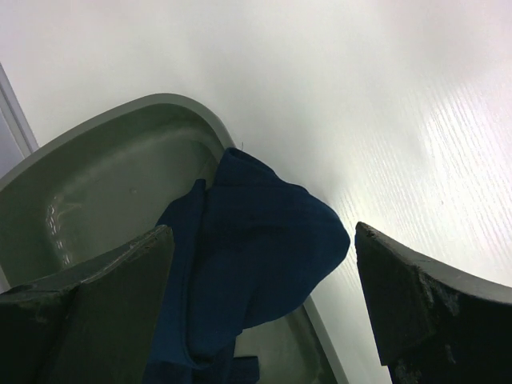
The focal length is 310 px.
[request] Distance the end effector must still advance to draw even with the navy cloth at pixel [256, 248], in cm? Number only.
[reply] 3.4
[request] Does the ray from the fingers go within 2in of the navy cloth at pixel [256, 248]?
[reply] No
